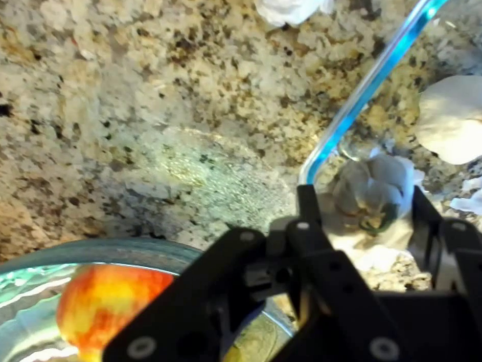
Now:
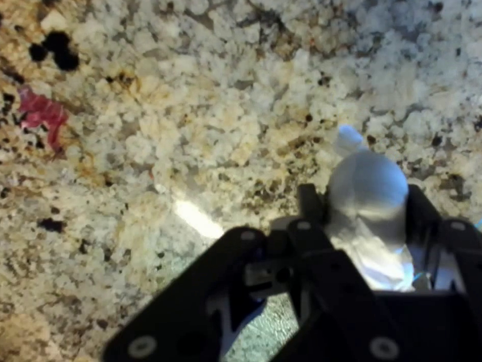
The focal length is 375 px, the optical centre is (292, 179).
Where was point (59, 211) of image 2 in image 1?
[1, 94]
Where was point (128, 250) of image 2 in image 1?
[76, 124]
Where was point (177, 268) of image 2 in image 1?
[126, 135]
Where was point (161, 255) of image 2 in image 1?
[107, 124]
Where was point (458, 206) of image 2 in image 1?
[369, 27]
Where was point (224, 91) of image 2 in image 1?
out of view
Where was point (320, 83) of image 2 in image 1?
out of view
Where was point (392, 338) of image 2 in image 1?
on the gripper
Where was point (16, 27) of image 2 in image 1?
out of view
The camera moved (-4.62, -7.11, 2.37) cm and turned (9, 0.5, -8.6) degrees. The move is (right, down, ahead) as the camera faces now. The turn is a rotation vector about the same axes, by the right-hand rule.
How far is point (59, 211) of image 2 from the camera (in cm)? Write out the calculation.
Same point in image 1: (1, 94)
Lens distortion: small
Corrected for the turn = (1, 94) rotated by (-9, -0.5, 8.6) degrees = (16, 112)
Parallax in y = 112 − 211 = -99 px
Pixels from centre = 112 − 179 = -67 px
Depth = (focal length × move down − pixels from centre × move ahead) ÷ parallax = (375 × (-7.11) − (-67) × 2.37) ÷ (-99) = (-2666.25 − (-158.79)) ÷ (-99) = -2507.46 ÷ (-99) = 25.3 cm
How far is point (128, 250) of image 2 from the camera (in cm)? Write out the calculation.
Same point in image 1: (76, 124)
Lens distortion: small
Corrected for the turn = (76, 124) rotated by (-9, -0.5, 8.6) degrees = (82, 152)
Parallax in y = 152 − 250 = -98 px
Pixels from centre = 152 − 179 = -27 px
Depth = (focal length × move down − pixels from centre × move ahead) ÷ parallax = (375 × (-7.11) − (-27) × 2.37) ÷ (-98) = (-2666.25 − (-63.99)) ÷ (-98) = -2602.26 ÷ (-98) = 26.6 cm
